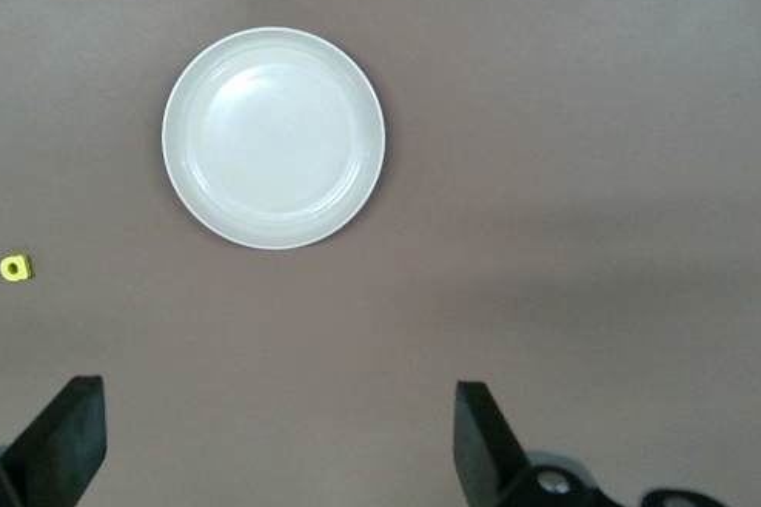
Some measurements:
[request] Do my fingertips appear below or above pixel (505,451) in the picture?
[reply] above
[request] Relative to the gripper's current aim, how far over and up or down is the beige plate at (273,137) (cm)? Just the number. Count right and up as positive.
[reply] -3.3, 5.0
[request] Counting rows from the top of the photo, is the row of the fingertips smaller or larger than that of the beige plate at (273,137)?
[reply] larger
